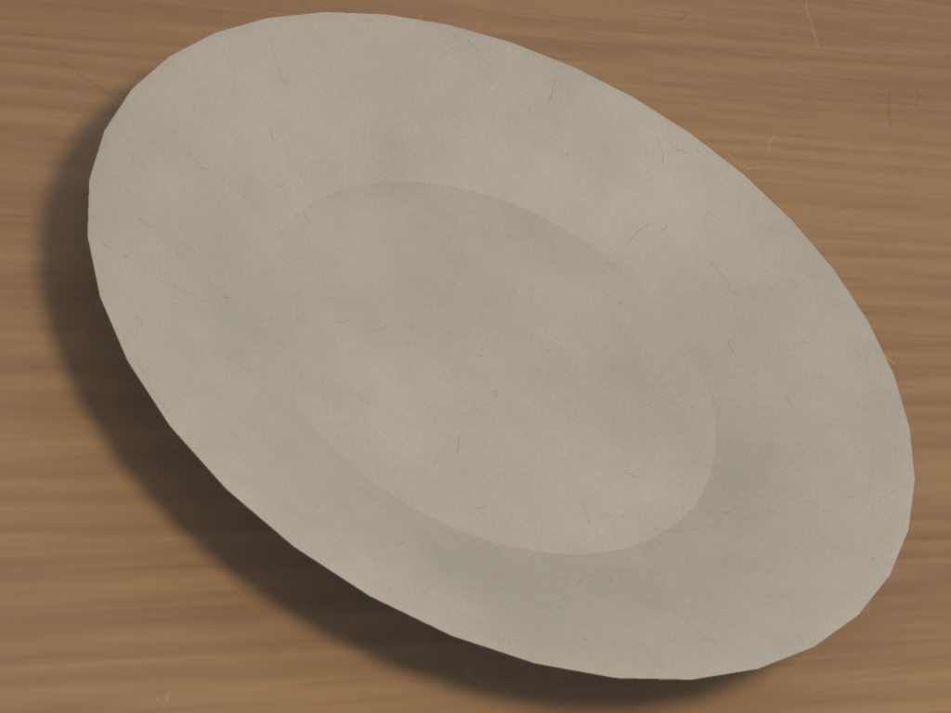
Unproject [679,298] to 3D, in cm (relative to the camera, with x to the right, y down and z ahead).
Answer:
(4.6, -1.3, 52.4)

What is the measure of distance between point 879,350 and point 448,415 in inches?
4.28

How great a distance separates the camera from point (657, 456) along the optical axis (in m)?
0.487

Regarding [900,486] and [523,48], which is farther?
[523,48]

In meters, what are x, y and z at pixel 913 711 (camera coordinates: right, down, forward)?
(0.089, 0.072, 0.471)

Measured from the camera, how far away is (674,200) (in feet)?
1.762

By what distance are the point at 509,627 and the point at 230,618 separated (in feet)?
0.164

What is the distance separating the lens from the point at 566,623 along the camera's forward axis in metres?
0.428

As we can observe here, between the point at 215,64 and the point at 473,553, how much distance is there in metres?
0.126

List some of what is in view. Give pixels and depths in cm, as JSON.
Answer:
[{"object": "plate", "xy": [501, 345], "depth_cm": 49.1}]

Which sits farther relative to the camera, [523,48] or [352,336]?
[523,48]

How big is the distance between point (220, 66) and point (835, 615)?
0.569ft

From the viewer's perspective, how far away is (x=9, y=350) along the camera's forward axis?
439 millimetres

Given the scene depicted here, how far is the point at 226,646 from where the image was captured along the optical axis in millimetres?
411

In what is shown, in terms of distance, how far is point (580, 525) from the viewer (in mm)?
463

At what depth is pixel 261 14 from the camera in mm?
545

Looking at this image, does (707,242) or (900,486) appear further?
(707,242)

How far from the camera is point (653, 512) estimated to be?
0.474 metres
